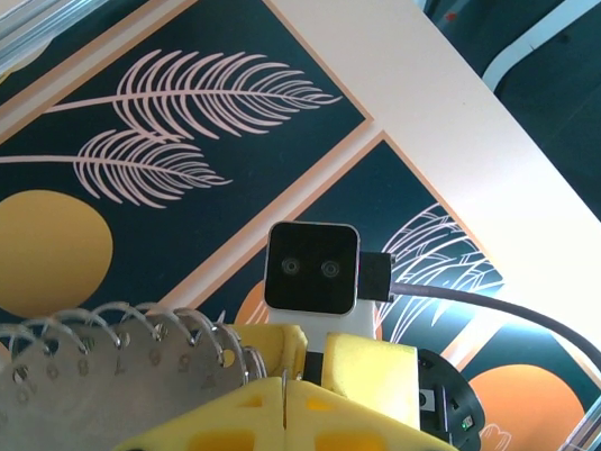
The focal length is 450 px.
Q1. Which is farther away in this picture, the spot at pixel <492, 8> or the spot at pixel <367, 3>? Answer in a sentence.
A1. Out of the spot at pixel <492, 8> and the spot at pixel <367, 3>, the one further from the camera is the spot at pixel <492, 8>.

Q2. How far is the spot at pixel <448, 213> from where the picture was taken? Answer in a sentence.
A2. The spot at pixel <448, 213> lies at roughly 725 millimeters from the camera.

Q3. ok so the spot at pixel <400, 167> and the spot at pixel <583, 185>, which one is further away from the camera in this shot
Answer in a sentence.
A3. From the camera's viewpoint, the farther of the spot at pixel <400, 167> and the spot at pixel <583, 185> is the spot at pixel <583, 185>.

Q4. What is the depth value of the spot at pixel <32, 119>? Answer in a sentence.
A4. The range from the camera to the spot at pixel <32, 119> is 606 millimeters.

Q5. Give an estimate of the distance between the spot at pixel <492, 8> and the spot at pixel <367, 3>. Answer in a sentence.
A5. distance from the spot at pixel <492, 8> to the spot at pixel <367, 3> is roughly 1922 millimeters

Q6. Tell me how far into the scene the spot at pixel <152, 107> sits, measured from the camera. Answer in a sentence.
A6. From the viewpoint of this photo, the spot at pixel <152, 107> is 646 millimeters away.

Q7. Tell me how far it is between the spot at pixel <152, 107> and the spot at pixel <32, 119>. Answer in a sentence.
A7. The actual distance between the spot at pixel <152, 107> and the spot at pixel <32, 119> is close to 167 millimeters.

